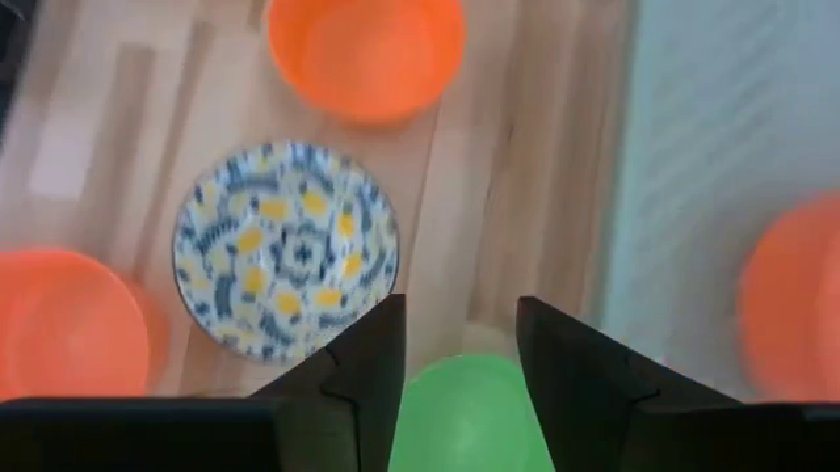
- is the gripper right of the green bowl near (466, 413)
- Nope
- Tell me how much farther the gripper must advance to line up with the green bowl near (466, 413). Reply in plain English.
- The approach depth from the fingertips to the green bowl near (466, 413) is about 127 millimeters.
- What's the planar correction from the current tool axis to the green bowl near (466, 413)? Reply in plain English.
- The alignment correction needed for the green bowl near (466, 413) in the gripper frame is 19 millimeters right and 152 millimeters down.
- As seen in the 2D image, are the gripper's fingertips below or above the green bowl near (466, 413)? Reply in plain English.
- In the 2D image, the gripper's fingertips are above the green bowl near (466, 413).
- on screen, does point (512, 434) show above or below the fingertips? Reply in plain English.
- In the 2D image, point (512, 434) is below the fingertips.
